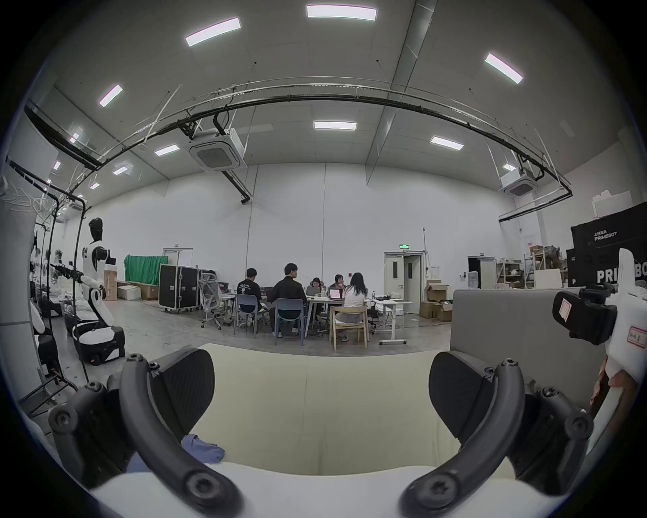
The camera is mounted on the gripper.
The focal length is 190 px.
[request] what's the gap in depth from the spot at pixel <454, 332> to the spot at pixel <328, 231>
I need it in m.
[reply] 5.09 m.
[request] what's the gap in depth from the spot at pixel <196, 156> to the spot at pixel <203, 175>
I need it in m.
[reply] 3.71 m.
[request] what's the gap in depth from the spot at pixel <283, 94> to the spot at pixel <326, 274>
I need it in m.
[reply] 2.67 m.
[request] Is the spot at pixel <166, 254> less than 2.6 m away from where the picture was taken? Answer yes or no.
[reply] No.
